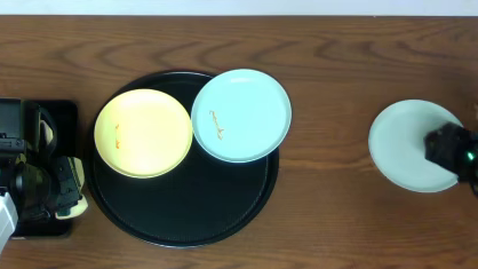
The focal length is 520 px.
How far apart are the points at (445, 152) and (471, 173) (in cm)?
5.5
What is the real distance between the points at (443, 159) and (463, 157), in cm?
3.0
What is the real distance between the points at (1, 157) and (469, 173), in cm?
64.7
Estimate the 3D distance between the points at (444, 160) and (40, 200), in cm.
60.1
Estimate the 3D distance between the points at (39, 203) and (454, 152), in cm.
61.6
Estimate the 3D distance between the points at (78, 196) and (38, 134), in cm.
10.8
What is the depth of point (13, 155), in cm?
54.7
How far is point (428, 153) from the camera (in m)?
0.82
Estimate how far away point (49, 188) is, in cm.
67.4
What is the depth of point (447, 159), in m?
0.79
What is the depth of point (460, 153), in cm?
77.9
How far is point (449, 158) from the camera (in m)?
0.79
